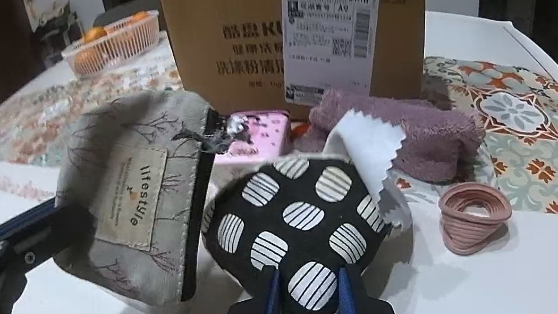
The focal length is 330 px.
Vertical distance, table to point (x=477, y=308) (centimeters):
0.0
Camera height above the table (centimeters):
15.7
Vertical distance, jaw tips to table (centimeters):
4.3
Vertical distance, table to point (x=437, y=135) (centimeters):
4.2
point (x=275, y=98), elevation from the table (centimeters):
2.6
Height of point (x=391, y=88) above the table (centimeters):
4.1
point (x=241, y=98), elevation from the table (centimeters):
2.5
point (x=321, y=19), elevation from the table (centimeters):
9.8
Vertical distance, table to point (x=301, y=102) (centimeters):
2.3
